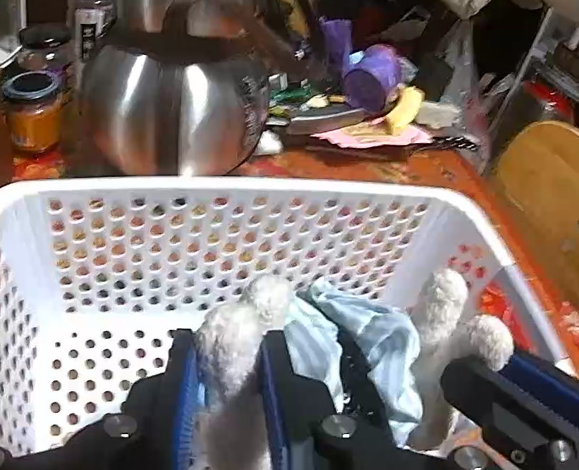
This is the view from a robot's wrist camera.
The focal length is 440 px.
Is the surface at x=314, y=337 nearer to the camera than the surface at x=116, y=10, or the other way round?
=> the surface at x=314, y=337
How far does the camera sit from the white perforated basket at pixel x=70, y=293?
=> approximately 25.4cm
